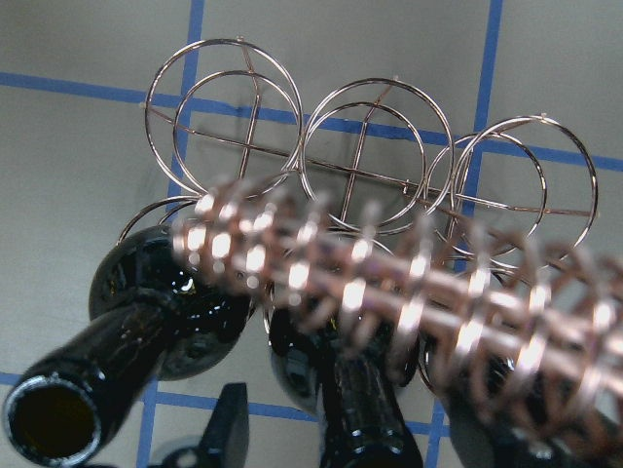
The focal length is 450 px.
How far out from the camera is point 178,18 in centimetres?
35.2

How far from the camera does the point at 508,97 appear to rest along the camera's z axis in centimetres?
36.3

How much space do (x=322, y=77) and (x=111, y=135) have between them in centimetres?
17.3

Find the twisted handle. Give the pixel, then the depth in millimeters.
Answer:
[389,283], 122 millimeters

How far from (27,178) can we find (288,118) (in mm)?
212

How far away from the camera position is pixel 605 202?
37.1cm

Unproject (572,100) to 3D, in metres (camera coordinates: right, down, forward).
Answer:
(0.208, -0.106, 0.365)

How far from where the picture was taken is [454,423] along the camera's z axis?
147mm

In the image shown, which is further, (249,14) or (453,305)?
(249,14)

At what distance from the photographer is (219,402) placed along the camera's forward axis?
5.35 inches

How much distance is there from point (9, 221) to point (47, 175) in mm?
48

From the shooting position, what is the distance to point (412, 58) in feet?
1.179

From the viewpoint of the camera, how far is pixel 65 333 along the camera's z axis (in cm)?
36.3

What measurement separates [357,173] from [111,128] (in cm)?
19.8

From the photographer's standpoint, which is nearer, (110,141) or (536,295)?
(536,295)

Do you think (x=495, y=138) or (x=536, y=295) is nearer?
(x=536, y=295)

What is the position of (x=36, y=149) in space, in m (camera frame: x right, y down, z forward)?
(-0.222, -0.064, 0.354)

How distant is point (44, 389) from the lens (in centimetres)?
10.9
